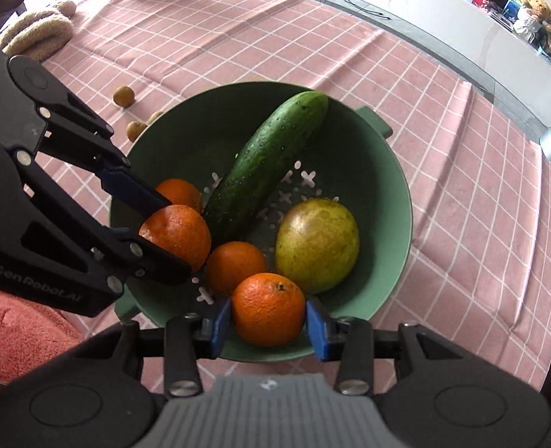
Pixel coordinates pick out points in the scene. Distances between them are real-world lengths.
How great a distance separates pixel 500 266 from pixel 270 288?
0.911 feet

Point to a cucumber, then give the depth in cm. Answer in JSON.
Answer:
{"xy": [266, 160], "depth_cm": 19.7}

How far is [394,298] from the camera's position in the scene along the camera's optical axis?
0.760 ft

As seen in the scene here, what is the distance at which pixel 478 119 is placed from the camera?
334mm

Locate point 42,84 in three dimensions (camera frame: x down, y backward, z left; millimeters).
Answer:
(-75, -102, 121)

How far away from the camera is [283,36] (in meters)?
0.36

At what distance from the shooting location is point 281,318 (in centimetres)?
13.2

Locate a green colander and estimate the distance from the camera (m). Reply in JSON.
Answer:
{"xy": [390, 191], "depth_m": 0.193}

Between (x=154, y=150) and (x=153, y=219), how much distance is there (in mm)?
64

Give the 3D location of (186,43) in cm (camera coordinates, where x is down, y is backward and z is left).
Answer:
(-26.4, -34.8, 12.7)

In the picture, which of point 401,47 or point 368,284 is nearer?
point 368,284

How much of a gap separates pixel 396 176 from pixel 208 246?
133 mm

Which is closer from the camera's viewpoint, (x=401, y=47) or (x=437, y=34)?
(x=401, y=47)

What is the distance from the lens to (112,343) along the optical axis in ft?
0.23

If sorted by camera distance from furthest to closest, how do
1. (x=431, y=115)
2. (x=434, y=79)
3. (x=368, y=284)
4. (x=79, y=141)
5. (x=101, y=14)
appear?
1. (x=101, y=14)
2. (x=434, y=79)
3. (x=431, y=115)
4. (x=368, y=284)
5. (x=79, y=141)

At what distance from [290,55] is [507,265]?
1.234ft

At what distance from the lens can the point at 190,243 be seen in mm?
158

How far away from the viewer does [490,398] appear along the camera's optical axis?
42mm

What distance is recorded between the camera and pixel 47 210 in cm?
8.0

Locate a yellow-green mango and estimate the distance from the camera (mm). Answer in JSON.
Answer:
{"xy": [316, 240], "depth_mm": 183}

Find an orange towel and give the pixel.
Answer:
[6, 323]
